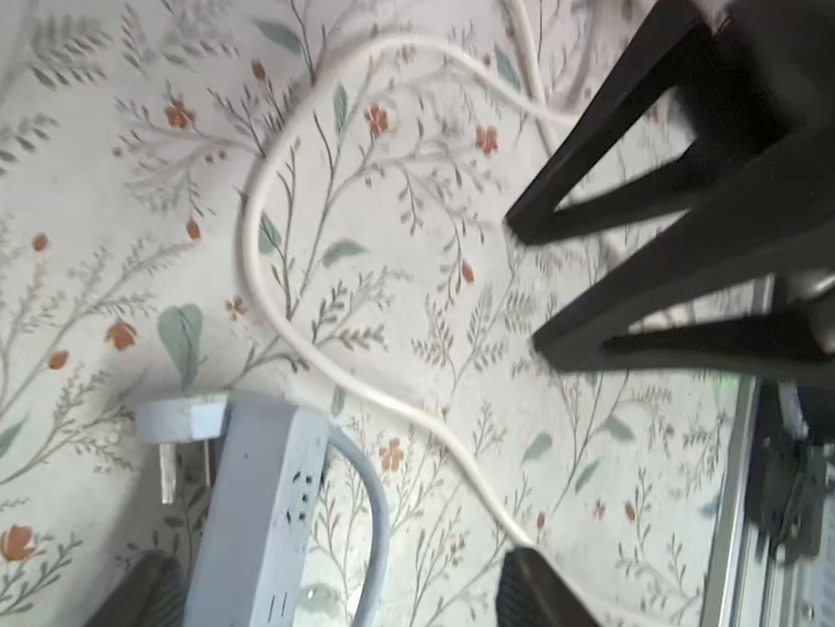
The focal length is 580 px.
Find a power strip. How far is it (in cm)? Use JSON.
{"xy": [271, 467], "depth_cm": 20.4}
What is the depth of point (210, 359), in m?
0.244
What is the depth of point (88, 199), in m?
0.234
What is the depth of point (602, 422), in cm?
33.4
